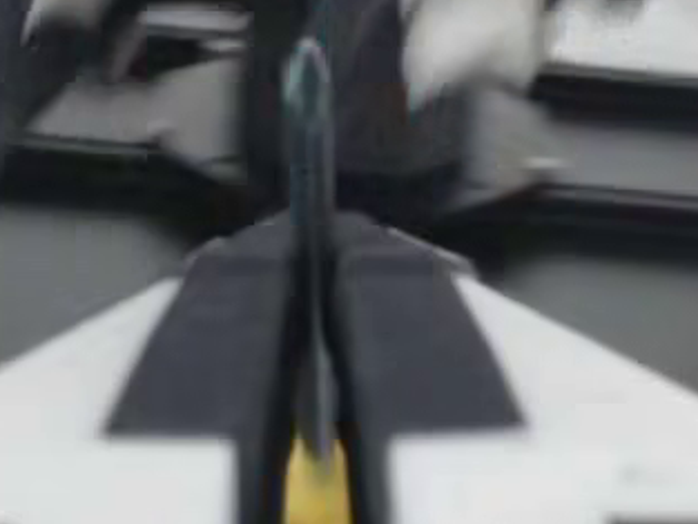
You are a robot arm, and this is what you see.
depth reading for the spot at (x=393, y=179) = 67.2 cm.
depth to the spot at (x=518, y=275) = 63.4 cm.
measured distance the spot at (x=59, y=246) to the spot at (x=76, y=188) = 5.5 cm.
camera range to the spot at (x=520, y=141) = 71.4 cm.
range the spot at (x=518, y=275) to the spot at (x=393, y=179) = 8.0 cm.
